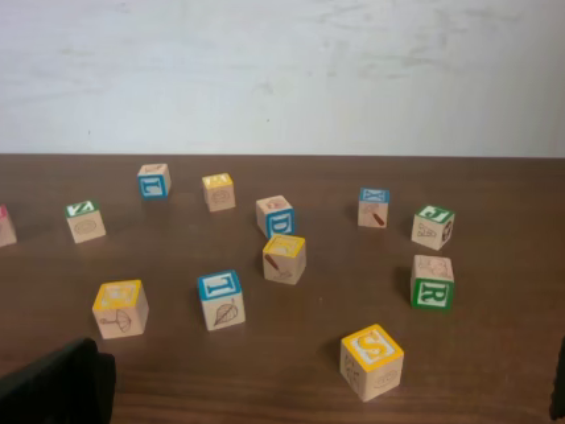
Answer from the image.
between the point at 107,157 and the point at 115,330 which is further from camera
The point at 107,157
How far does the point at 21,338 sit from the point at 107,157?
14.0 in
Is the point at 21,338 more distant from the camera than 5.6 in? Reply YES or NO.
YES
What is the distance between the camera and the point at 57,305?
14.5 in
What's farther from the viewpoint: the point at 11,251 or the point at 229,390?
The point at 11,251
